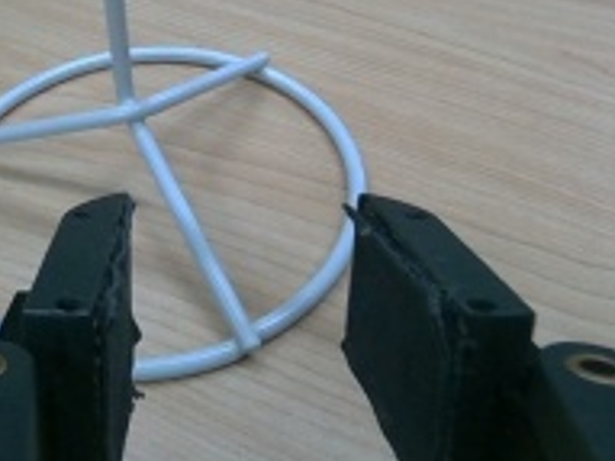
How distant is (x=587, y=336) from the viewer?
0.639ft

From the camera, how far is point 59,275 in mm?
77

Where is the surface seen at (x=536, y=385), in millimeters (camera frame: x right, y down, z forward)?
(22, 15, 75)

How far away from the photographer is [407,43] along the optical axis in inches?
10.70

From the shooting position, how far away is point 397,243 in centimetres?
9.3

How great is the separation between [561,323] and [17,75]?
19.8cm

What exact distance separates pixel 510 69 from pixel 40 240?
175mm

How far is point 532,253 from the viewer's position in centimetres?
21.1

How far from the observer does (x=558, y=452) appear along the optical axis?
68 mm

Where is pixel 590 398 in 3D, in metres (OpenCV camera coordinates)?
(0.025, 0.015, 0.070)

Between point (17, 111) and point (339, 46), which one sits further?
point (339, 46)

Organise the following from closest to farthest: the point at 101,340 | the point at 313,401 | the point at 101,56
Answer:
the point at 101,340, the point at 313,401, the point at 101,56

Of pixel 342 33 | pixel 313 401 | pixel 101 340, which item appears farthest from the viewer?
pixel 342 33

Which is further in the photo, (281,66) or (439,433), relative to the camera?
(281,66)

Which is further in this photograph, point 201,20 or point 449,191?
point 201,20

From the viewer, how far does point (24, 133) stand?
204 millimetres

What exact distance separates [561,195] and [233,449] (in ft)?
0.417

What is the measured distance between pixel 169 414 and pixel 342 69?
0.145m

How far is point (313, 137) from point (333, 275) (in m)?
0.059

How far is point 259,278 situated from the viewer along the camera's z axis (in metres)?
0.197

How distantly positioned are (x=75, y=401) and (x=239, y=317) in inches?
4.18

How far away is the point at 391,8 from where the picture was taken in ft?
0.939

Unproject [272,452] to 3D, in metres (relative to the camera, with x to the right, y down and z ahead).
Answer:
(-0.009, 0.052, 0.166)
